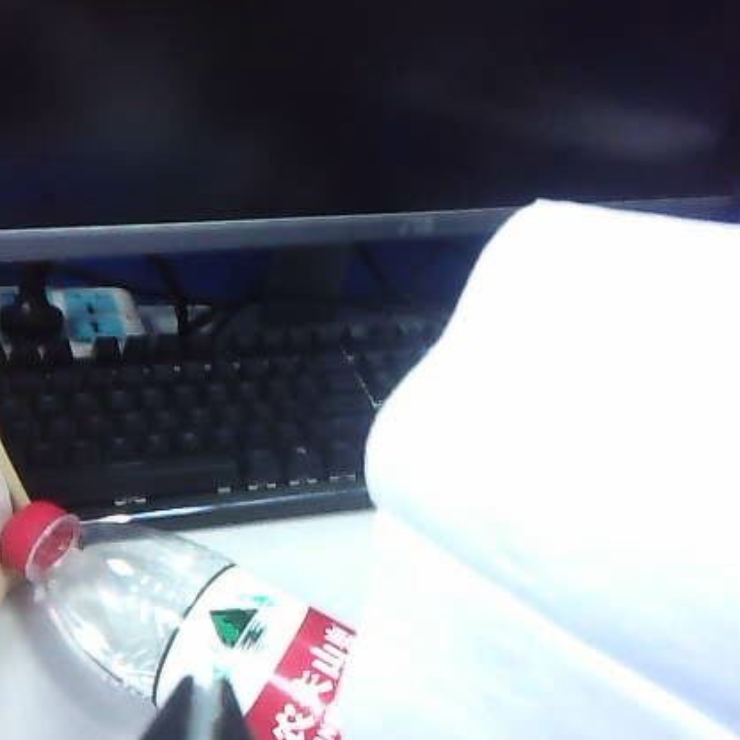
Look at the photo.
Approach-axis distance from fingertips to the keyboard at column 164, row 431, please. A rough figure will do. Spell it out. thirty-one centimetres
How far must the arm move sideways so the gripper is aligned with the keyboard? A rough figure will do. Spell it out. six centimetres left
